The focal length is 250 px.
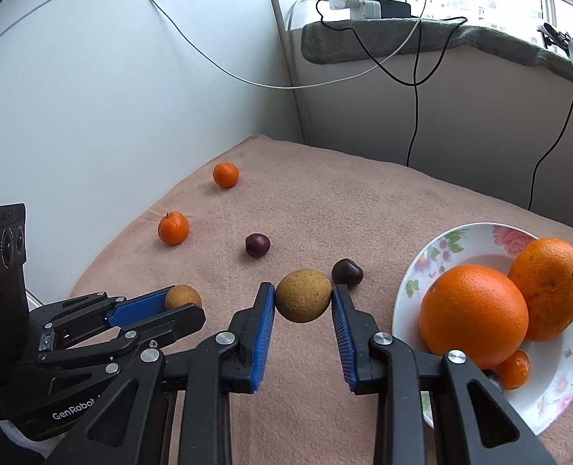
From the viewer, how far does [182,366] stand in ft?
0.227

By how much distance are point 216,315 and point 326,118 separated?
43.7 cm

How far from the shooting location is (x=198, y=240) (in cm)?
28.5

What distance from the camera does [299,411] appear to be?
0.445 ft

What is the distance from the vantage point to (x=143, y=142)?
30.2 cm

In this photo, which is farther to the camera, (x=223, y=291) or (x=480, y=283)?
(x=223, y=291)

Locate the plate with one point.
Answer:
(559, 398)

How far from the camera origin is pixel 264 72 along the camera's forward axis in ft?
1.353

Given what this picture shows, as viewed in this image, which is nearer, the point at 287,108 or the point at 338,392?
the point at 338,392

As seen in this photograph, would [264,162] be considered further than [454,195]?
Yes

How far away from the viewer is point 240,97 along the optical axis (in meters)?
0.398

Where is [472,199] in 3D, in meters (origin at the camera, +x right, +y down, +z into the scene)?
(0.211, -0.038, 0.226)

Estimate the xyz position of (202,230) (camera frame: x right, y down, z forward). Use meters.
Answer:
(-0.104, -0.003, 0.297)

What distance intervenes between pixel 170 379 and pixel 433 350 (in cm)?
13.6

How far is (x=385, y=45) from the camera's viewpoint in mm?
288

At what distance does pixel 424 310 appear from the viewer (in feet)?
0.412

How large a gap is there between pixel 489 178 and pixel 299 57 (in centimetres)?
41.8

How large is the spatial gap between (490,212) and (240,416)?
1.001ft
